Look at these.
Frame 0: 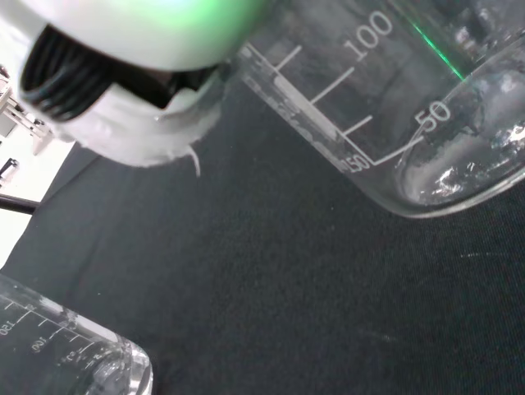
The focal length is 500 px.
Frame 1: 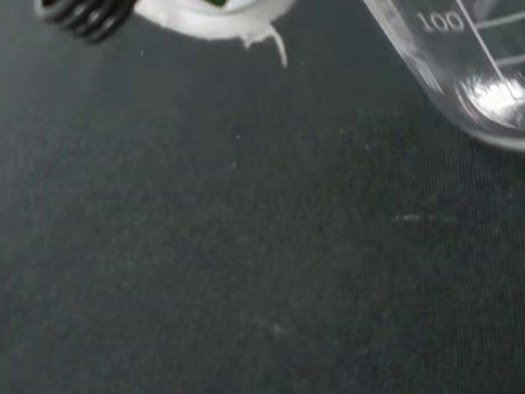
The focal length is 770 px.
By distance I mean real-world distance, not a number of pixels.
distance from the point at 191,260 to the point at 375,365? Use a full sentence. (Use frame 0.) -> The actual distance between the point at 191,260 and the point at 375,365 is close to 13.9 cm.
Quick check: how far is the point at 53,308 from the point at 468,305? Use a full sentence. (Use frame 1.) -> Going straight from the point at 53,308 to the point at 468,305 covers 12.2 cm.
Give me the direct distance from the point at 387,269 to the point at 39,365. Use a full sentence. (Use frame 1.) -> Between the point at 387,269 and the point at 39,365, the distance is 10.0 cm.
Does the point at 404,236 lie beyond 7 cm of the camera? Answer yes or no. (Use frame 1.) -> Yes.
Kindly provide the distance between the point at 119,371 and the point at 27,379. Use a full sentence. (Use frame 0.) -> The distance of the point at 119,371 from the point at 27,379 is about 3.9 cm.
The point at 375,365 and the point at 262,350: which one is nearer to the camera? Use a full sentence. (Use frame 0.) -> Of the point at 375,365 and the point at 262,350, the lower depth value goes to the point at 375,365.
